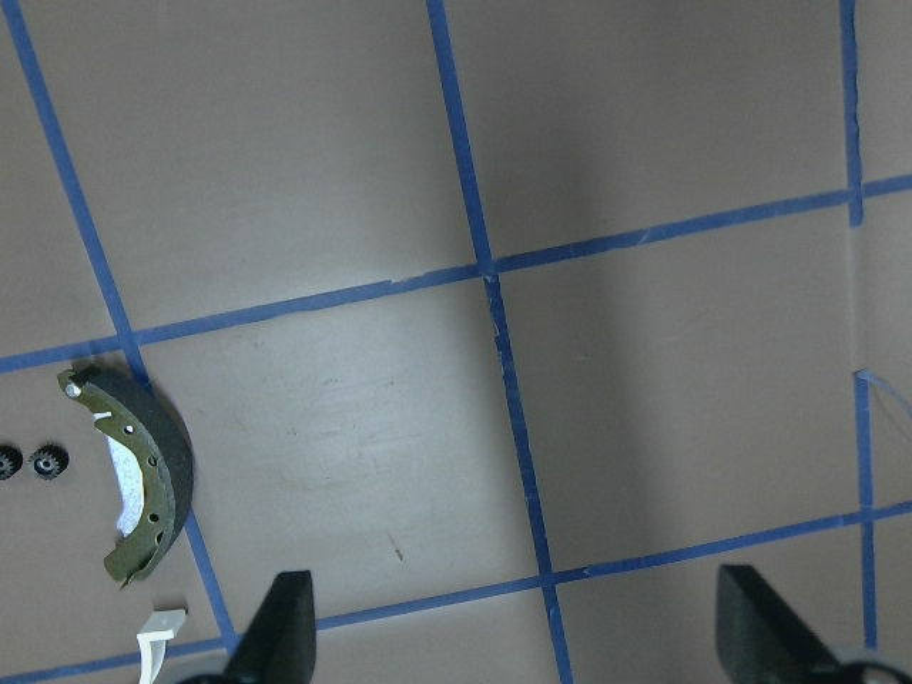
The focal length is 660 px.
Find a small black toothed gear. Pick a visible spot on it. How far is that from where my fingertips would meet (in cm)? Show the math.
Where the fingertips would meet: pixel (511, 581), depth ≈ 16.0 cm
Small black toothed gear: pixel (49, 462), depth ≈ 44.7 cm
Forward = object depth - fingertip depth = 44.7 - 16.0 = 28.7 cm
Right of the fingertips ≈ -29.1 cm
Down from the fingertips ≈ 2.2 cm
Total distance = √(forward² + right² + down²) = √(28.7² + (-29.1)² + 2.2²) = 40.9 cm
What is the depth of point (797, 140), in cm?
41.5
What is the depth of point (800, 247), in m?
0.433
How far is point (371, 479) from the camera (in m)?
0.464
